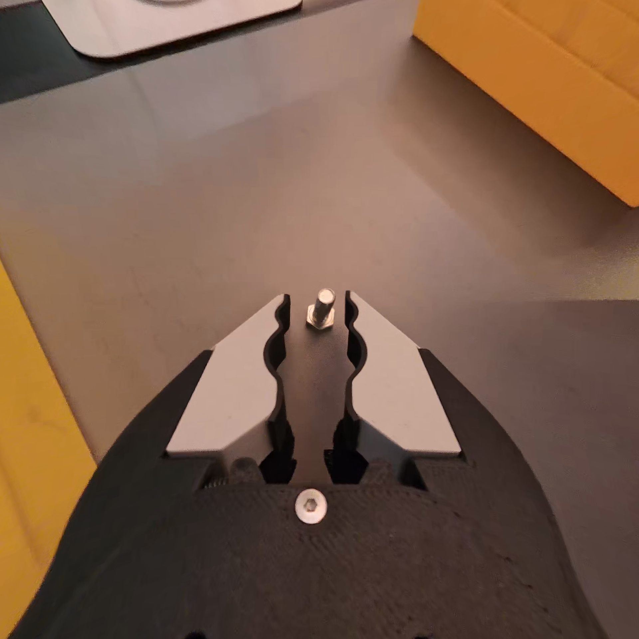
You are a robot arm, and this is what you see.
**Give me the depth of the spot at [248, 112]. Answer in mm.**
221 mm

**Give me the depth of the spot at [470, 151]. Answer in mm.**
228 mm

**Give me the depth of the spot at [604, 270]. Answer in mm.**
200 mm

**Give me the depth of the spot at [2, 135]. Answer in mm.**
192 mm

